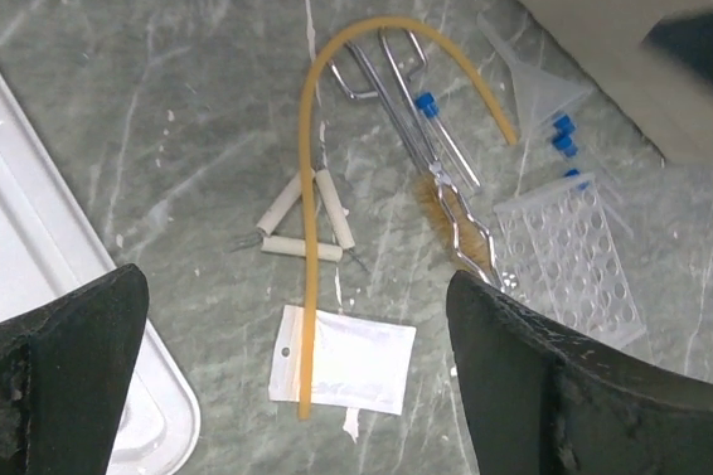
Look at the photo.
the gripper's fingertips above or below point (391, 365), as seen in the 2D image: above
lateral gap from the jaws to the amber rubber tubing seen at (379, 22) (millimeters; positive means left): -48
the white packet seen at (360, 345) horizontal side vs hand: right
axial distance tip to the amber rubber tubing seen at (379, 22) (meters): 0.271
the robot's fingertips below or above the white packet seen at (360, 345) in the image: above
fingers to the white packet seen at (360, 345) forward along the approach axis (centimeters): 8.1
